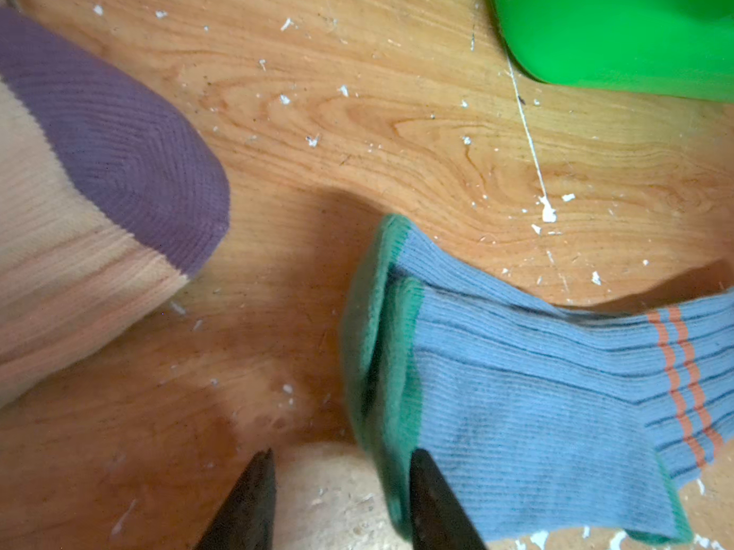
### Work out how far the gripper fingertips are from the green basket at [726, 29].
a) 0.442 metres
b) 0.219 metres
b) 0.219 metres

